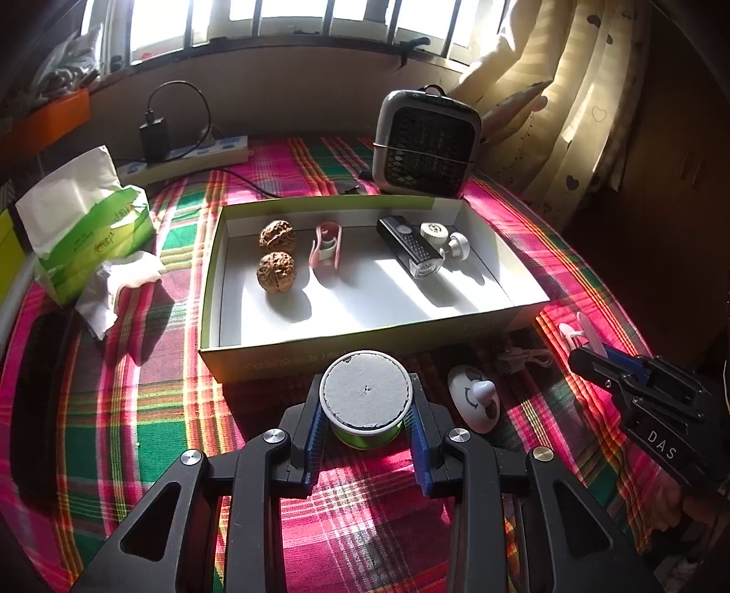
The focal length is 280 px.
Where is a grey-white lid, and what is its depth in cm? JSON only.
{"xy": [365, 396], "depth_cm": 9.7}
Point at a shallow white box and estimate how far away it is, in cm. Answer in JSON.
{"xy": [365, 293], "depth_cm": 20.9}
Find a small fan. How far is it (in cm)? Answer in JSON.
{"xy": [427, 142], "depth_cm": 26.3}
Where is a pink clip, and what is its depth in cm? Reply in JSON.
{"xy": [325, 244], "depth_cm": 22.0}
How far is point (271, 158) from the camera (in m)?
0.367
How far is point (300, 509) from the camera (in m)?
0.112
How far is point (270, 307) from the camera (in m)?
0.187
